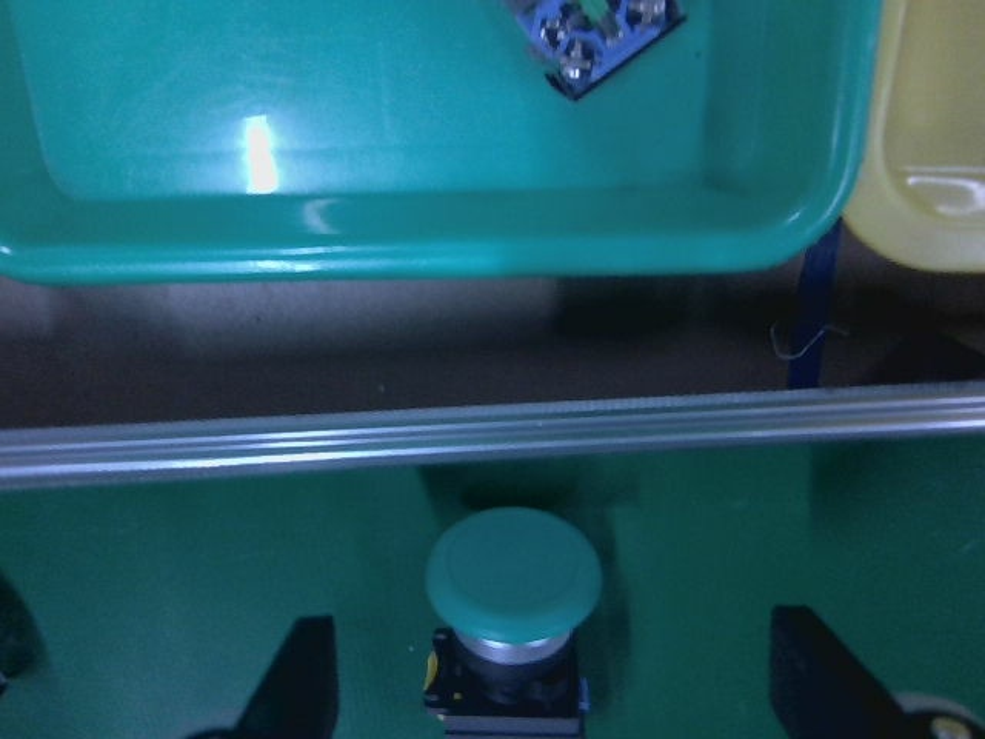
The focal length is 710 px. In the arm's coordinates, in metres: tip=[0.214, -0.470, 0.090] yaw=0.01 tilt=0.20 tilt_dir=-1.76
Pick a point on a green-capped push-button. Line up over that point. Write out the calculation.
Green-capped push-button: at (514, 576)
Going straight down, the gripper lands at: (549, 624)
Gap right in the image ≈ -0.008 m
Gap up in the image ≈ 0.007 m
Image right, in the arm's axes = (cos(yaw), sin(yaw)) = (cos(0.01), sin(0.01)) = (1.000, 0.010)
Image up, in the arm's axes = (-sin(yaw), cos(yaw)) = (-0.010, 1.000)
Move = gap right × image right + gap up × image up = -0.008 × (1.000, 0.010) + 0.007 × (-0.010, 1.000) = (-0.008, 0.007) m
New position = tip + move = (0.214, -0.470) + (-0.008, 0.007) = (0.206, -0.463) m
Length of the move = √((-0.008)² + 0.007²) = 0.011 m
Lined up already (within 0.02 m)? 0.011 < 0.02, so yes
